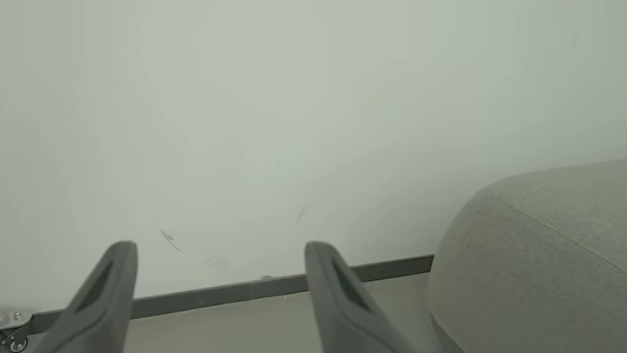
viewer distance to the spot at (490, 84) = 91 cm
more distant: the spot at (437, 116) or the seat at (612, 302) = the spot at (437, 116)
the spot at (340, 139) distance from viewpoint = 84 cm
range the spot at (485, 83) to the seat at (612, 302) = 54 cm
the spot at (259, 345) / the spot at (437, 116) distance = 56 cm
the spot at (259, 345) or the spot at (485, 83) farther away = the spot at (485, 83)
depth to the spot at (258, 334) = 80 cm
